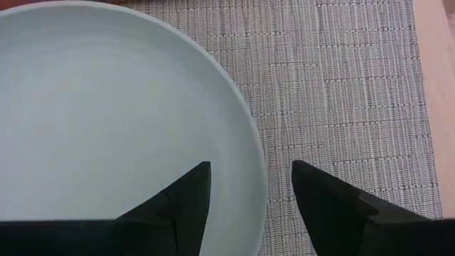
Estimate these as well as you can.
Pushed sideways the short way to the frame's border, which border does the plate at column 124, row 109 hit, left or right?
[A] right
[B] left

B

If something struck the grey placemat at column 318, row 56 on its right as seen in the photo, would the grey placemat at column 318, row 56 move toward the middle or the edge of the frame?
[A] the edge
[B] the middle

B

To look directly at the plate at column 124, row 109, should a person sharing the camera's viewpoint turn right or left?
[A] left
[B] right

A

